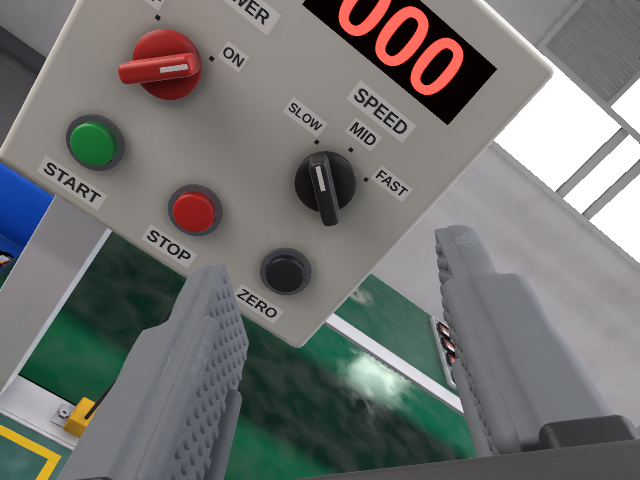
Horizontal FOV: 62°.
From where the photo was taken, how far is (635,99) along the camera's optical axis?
8.446ft

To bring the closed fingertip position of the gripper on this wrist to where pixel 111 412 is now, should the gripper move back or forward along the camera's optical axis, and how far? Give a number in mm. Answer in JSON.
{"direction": "back", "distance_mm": 54}

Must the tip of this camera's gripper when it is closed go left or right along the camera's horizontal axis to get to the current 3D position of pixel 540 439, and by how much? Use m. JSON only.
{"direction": "right", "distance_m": 0.026}

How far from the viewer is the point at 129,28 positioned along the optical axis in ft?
0.825

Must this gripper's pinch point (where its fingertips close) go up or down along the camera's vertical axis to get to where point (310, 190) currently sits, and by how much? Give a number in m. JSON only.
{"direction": "up", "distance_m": 0.039}

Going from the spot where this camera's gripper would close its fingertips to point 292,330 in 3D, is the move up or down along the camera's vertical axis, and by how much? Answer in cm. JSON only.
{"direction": "down", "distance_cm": 4.0}

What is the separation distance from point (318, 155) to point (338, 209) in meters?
0.029

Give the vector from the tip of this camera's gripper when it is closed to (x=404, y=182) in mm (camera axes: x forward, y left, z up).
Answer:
(126, -39, 44)

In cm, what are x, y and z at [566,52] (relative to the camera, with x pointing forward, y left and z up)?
(246.1, -113.1, 86.1)

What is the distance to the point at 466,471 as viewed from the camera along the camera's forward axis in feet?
0.201

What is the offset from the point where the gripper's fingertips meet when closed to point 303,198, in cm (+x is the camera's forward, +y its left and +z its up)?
(12.4, 1.3, 3.5)

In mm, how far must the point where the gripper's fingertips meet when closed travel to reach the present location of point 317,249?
144

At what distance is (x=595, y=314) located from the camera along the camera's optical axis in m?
3.051

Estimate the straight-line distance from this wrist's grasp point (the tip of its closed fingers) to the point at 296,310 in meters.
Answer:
0.165

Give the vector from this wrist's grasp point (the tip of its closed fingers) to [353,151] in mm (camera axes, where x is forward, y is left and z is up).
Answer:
(120, -12, 59)

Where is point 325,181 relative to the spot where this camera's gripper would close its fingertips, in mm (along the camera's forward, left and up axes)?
(103, 2, 42)

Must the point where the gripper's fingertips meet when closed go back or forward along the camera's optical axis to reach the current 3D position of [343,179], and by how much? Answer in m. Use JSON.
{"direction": "forward", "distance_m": 0.119}

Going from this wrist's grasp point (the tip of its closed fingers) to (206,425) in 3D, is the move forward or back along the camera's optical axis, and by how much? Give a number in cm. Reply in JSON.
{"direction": "back", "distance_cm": 3.8}

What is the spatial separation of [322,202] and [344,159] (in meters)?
0.027

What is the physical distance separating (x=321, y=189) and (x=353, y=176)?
0.078 ft
